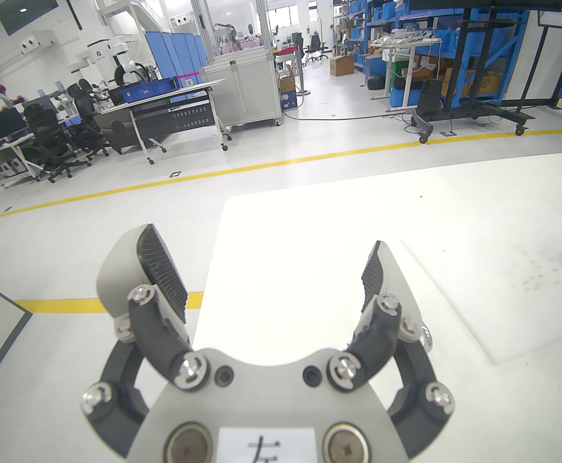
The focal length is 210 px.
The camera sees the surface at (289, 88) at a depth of 3.49 m.
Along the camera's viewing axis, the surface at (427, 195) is 0.40 m out.
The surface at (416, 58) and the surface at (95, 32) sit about 5.17 m from each other.
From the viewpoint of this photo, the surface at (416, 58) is 2.51 m away.
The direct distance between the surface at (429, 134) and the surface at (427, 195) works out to 2.05 m.
